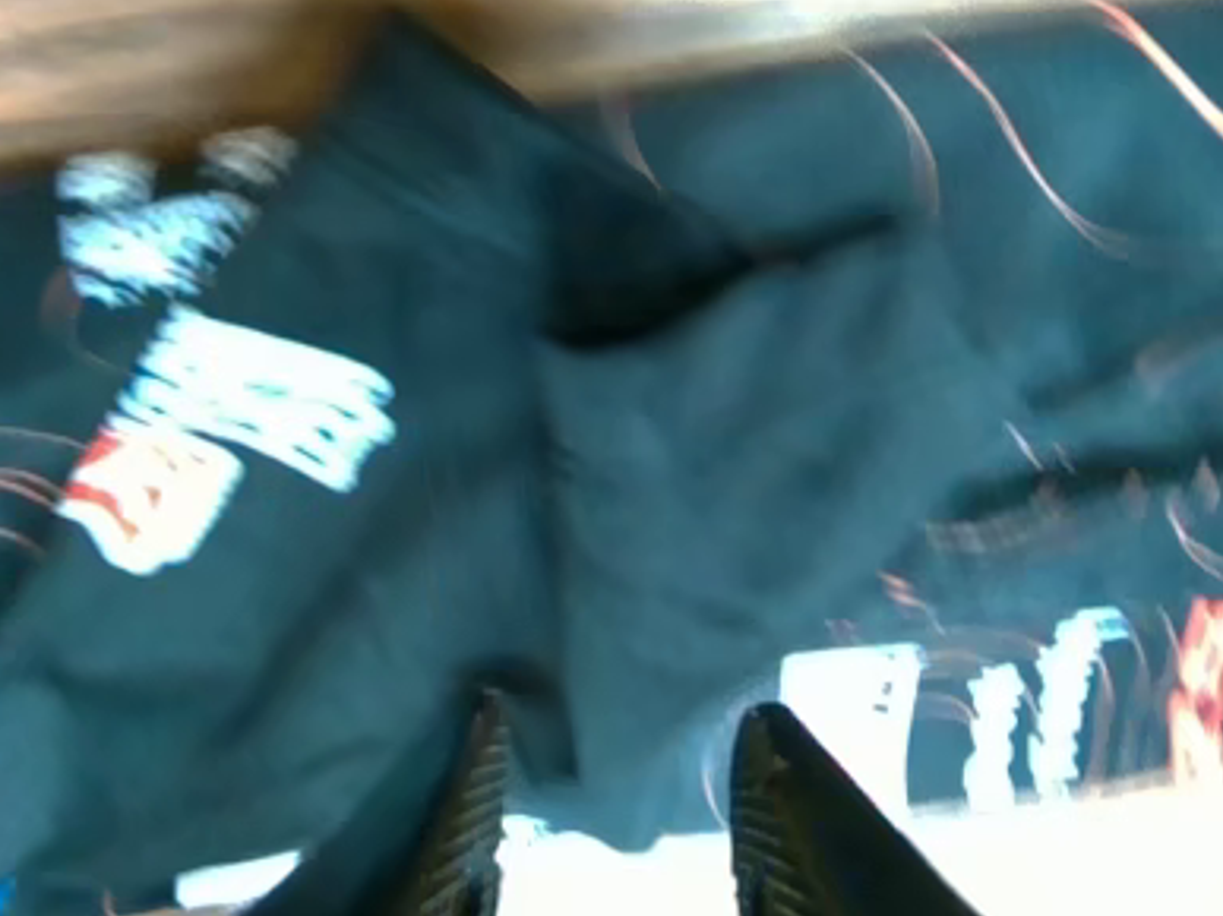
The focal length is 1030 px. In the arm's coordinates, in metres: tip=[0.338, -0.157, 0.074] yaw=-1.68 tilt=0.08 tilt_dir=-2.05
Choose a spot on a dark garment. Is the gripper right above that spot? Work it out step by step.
Dark garment: pixel (627, 427)
Going straight down, the gripper lands at: (588, 407)
Error right in the image ≈ 0.006 m
Error up in the image ≈ -0.003 m
Image right, in the arm's axes = (cos(yaw), sin(yaw)) = (cos(-1.68), sin(-1.68)) = (-0.109, -0.994)
Image up, in the arm's axes = (-sin(yaw), cos(yaw)) = (0.994, -0.109)
Move = error right × image right + error up × image up = 0.006 × (-0.109, -0.994) + (-0.003) × (0.994, -0.109) = (-0.004, -0.006) m
Goal = tip + move = (0.338, -0.157) + (-0.004, -0.006) = (0.334, -0.163) m
Length of the move = √((-0.004)² + (-0.006)²) = 0.007 m
Lined up (within 0.02 m)? 0.007 < 0.02, so yes
